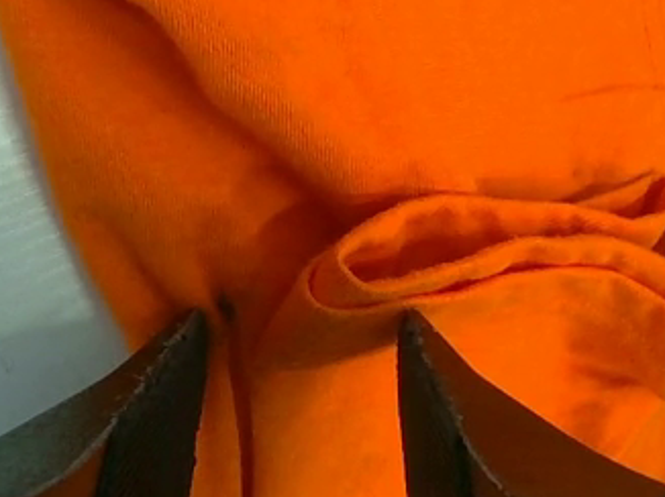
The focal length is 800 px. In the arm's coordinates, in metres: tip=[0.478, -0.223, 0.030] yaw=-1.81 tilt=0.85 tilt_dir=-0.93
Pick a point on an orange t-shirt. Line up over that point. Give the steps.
Orange t-shirt: at (386, 27)
Spot straight below the gripper: (290, 361)
Error right in the image ≈ 0.018 m
Error up in the image ≈ 0.061 m
Image right, in the arm's axes = (cos(yaw), sin(yaw)) = (cos(-1.81), sin(-1.81)) = (-0.237, -0.972)
Image up, in the arm's axes = (-sin(yaw), cos(yaw)) = (0.972, -0.237)
Move = error right * image right + error up * image up = 0.018 * (-0.237, -0.972) + 0.061 * (0.972, -0.237) = (0.055, -0.032) m
New position = tip + move = (0.478, -0.223) + (0.055, -0.032) = (0.533, -0.255) m
Length of the move = sqrt(0.055^2 + (-0.032)^2) = 0.064 m
Already lined up (within 0.02 m)? 0.064 >= 0.02, so no
